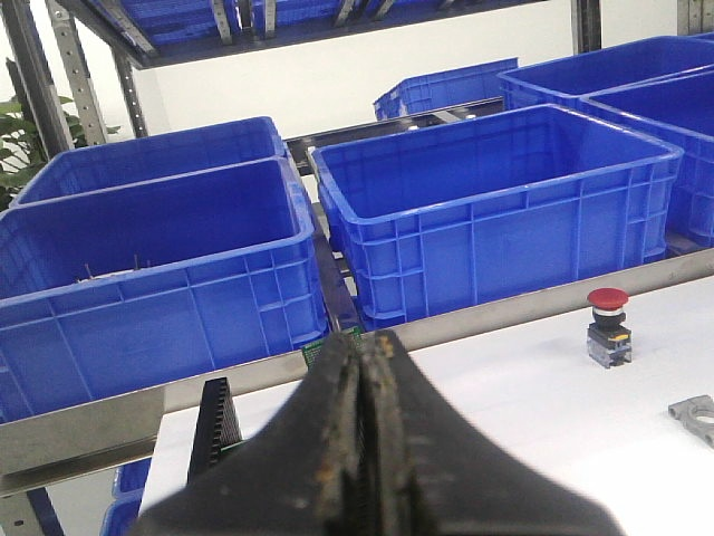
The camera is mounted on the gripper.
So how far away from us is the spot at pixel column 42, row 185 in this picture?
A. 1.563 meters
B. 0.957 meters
B
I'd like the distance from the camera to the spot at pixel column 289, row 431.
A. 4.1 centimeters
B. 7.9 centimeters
B
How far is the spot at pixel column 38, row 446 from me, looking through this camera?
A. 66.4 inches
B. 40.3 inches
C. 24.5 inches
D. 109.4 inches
C
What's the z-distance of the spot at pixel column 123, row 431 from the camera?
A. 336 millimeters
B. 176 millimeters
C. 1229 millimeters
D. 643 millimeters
D
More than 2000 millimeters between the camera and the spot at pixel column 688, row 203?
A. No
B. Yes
A
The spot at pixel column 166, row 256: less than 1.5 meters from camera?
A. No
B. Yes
B
